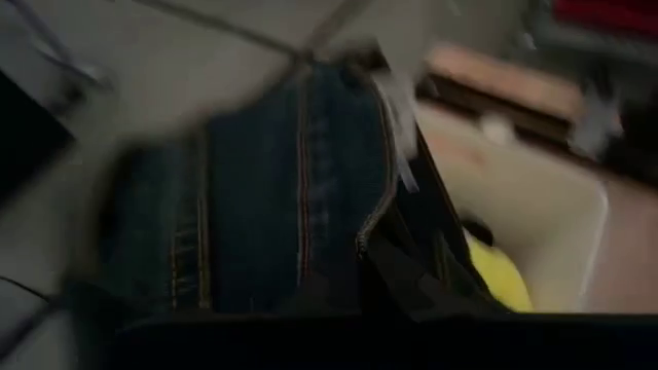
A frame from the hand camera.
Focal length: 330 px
[request] Could you estimate how far point <283, 45> is from the camera?
[reply] 6.3 feet
[request] in the picture how much farther away point <86, 100> is than point <19, 205>
[reply] 1.1 feet
[request] Can you tell how far point <526, 72> is from the camera?
[reply] 2.2 feet
[request] I'm trying to figure out if point <557, 154> or point <178, 62> is closer to the camera. Which?
[reply] Point <557, 154>
[request] how far is it point <283, 45> to point <557, 154>
[reply] 5.5 feet
[request] Say whether point <605, 149> is located less than 4 feet from the camera that shot this.
[reply] Yes
[request] Tell me the distance between point <86, 100> and point <178, 62>.
[reply] 1.8 feet
